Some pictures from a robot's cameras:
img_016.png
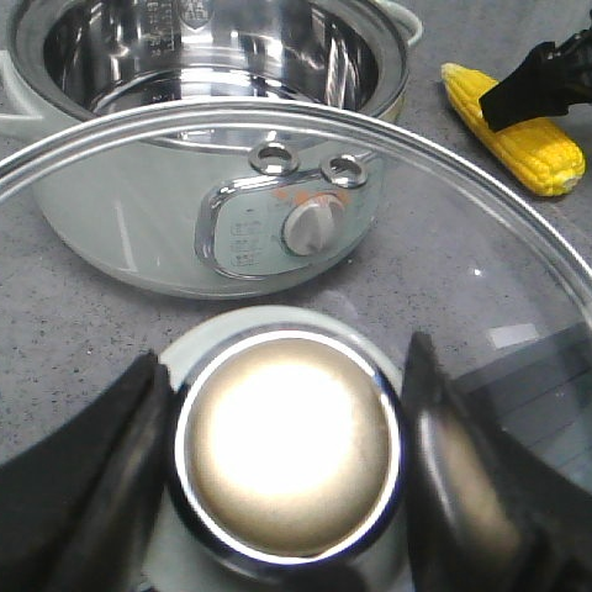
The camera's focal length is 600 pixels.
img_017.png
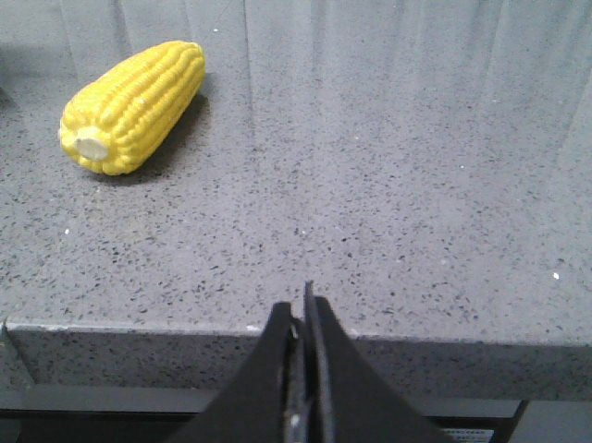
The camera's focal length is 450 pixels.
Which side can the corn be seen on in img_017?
left

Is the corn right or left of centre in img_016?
right

